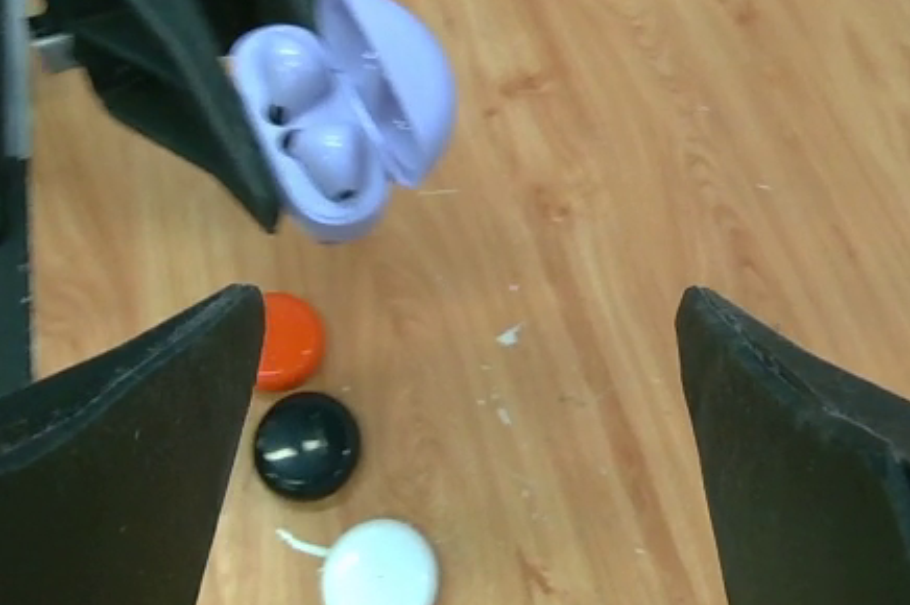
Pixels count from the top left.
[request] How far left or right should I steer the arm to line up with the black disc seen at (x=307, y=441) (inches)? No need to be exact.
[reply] Around 3 in to the left.
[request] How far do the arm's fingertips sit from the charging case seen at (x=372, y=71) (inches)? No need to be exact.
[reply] It measures 2 in.
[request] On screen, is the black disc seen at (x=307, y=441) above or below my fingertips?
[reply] The black disc seen at (x=307, y=441) appears below the fingertips in the picture.
